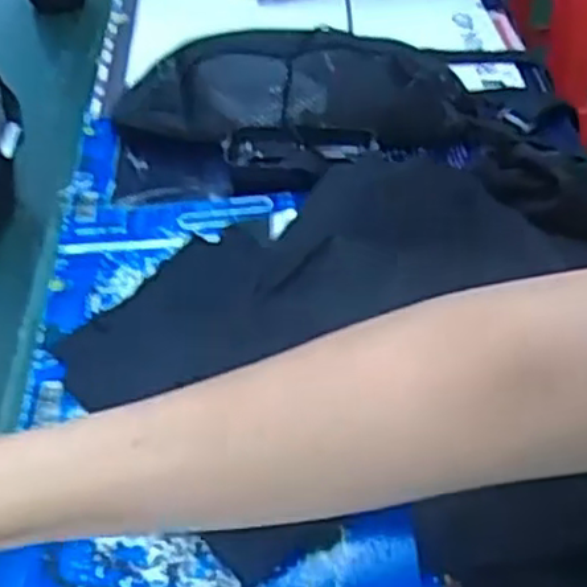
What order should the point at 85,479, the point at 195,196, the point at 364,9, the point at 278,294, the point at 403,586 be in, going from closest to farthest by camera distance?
the point at 85,479
the point at 403,586
the point at 278,294
the point at 195,196
the point at 364,9

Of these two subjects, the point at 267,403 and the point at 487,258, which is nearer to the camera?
the point at 267,403

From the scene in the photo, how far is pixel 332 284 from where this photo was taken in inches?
19.01

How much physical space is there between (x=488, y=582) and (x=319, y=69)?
1.293ft

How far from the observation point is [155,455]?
0.33 m

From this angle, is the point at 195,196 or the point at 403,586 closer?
the point at 403,586

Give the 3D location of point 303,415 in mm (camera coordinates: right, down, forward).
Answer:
(4, 46, 337)

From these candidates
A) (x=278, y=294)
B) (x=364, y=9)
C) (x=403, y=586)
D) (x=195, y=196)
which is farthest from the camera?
(x=364, y=9)

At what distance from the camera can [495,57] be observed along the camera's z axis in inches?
28.70

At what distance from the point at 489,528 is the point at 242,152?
1.120 ft

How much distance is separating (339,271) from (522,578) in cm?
17.9

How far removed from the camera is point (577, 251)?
0.55 m

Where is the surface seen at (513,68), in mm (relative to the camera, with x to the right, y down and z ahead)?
(188, -193, 718)

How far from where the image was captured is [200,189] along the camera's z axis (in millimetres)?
643

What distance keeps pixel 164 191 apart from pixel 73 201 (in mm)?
64

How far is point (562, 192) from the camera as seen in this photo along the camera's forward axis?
563mm

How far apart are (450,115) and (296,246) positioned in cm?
20.5

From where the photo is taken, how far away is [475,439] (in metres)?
0.34

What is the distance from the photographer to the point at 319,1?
845 mm

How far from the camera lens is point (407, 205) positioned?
498 mm

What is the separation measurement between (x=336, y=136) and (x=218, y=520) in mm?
362

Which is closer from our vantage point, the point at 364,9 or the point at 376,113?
the point at 376,113

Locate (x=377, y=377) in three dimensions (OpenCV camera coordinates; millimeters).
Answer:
(33, 32, 340)
